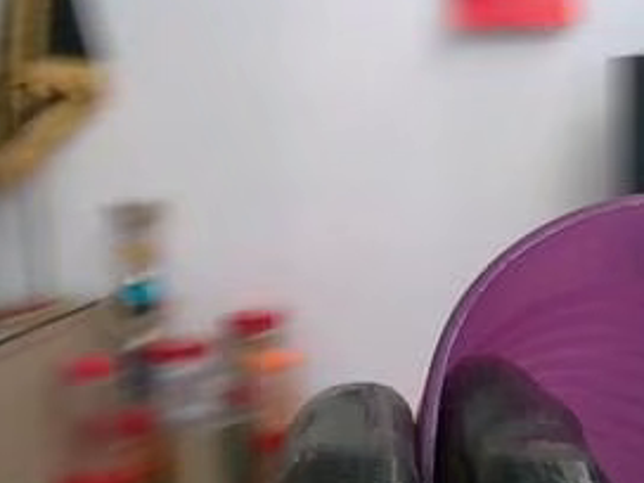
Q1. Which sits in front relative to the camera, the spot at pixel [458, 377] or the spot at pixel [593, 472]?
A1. spot at pixel [593, 472]

